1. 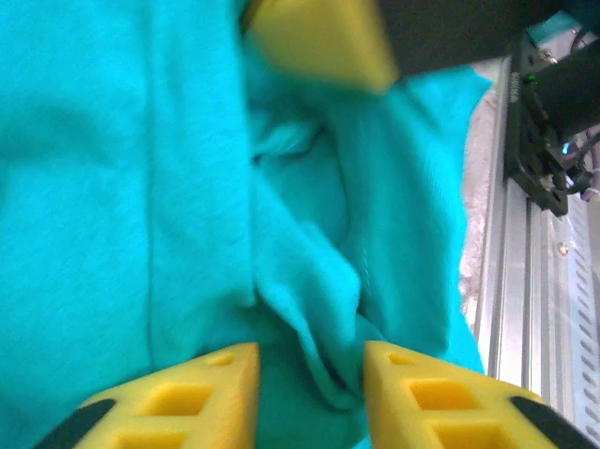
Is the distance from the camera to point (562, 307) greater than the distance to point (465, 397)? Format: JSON {"result": true}
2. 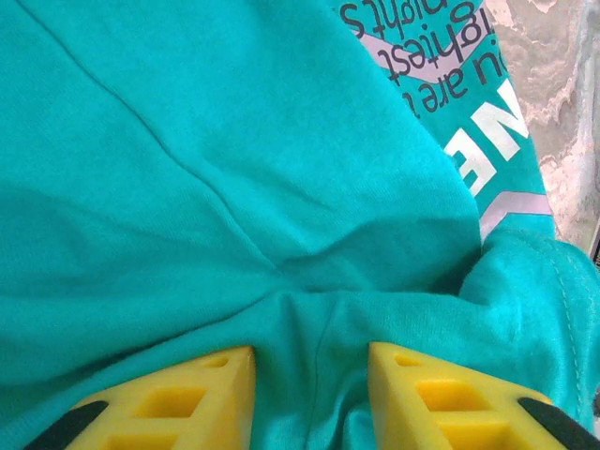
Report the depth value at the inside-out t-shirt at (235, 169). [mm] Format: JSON {"result_mm": 88}
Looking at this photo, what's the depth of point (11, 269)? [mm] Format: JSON {"result_mm": 69}
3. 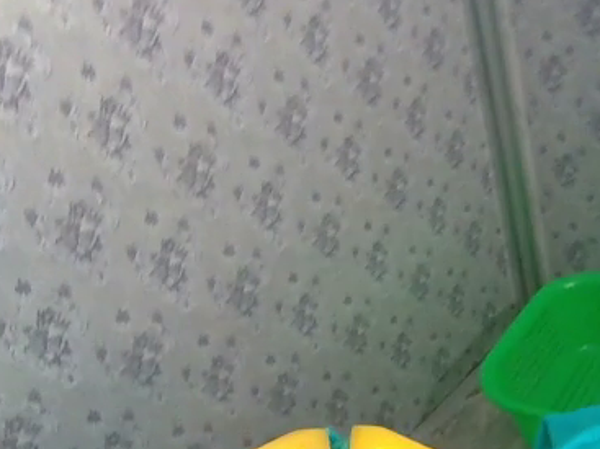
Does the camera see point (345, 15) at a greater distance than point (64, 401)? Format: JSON {"result": true}
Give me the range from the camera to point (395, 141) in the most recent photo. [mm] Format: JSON {"result_mm": 735}
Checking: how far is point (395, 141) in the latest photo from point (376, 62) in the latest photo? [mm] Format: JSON {"result_mm": 92}
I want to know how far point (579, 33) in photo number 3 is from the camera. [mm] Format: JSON {"result_mm": 718}
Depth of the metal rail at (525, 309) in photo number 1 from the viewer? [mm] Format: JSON {"result_mm": 219}
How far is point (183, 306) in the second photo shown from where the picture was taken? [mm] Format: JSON {"result_mm": 81}
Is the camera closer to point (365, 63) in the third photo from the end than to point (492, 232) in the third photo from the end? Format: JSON {"result": true}
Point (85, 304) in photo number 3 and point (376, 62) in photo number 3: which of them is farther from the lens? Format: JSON {"result": "point (376, 62) in photo number 3"}
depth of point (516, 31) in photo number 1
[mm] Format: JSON {"result_mm": 93}
